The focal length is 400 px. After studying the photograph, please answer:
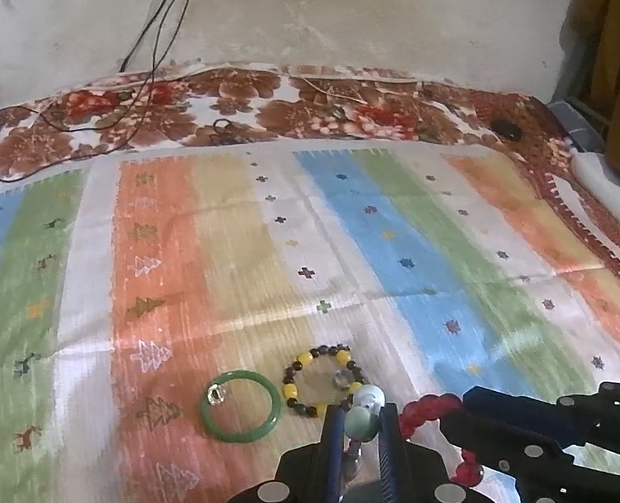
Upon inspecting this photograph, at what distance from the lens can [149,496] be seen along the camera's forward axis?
25.3cm

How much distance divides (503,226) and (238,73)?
2.299ft

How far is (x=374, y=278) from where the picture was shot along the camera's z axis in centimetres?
48.8

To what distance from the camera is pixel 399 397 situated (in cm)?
35.8

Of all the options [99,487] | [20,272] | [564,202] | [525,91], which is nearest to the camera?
[99,487]

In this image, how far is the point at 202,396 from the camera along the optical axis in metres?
0.34

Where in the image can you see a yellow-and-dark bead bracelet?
(324,381)

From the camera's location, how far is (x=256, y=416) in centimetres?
33.1

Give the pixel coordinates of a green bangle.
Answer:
(240, 407)

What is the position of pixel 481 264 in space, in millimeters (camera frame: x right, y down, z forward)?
(254, 14, 553)

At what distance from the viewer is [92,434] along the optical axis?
11.30 inches

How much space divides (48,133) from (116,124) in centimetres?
16.1

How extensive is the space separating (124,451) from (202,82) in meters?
0.83

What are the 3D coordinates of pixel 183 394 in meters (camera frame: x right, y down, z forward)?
(-0.121, 0.127, 0.339)

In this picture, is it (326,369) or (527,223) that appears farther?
(527,223)

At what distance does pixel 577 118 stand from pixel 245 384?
130.7cm

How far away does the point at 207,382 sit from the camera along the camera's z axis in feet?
1.15

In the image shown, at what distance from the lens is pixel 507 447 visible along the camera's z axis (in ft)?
0.40

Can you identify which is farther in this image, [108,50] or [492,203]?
[108,50]
